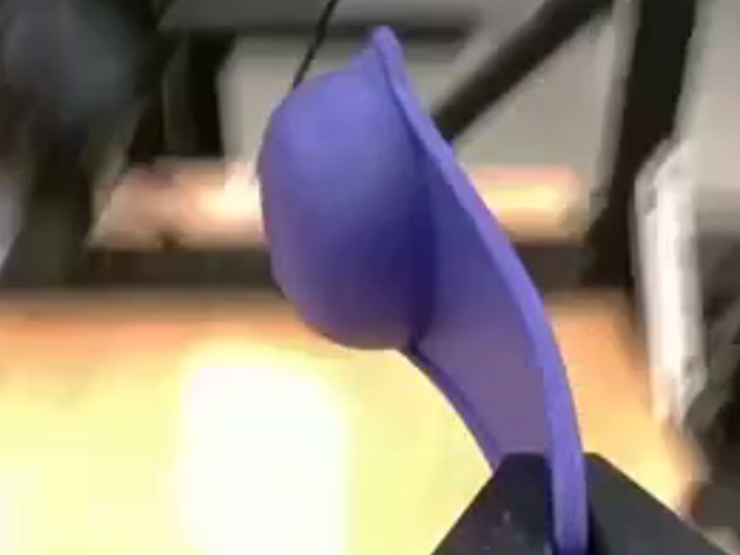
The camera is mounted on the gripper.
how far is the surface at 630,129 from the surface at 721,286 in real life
Approx. 0.131 meters.
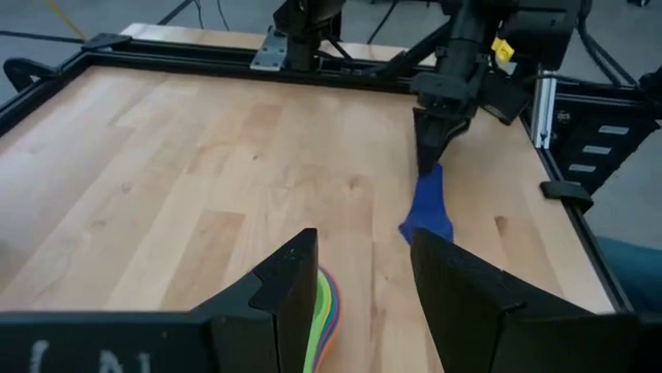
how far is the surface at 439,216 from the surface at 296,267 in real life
Approx. 0.319 meters.
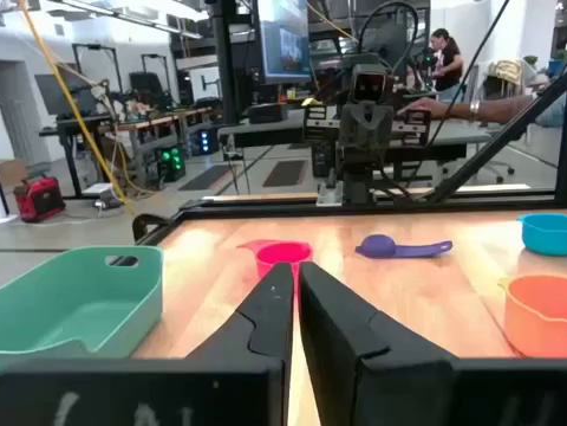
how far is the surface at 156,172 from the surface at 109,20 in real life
Approx. 2.401 meters.
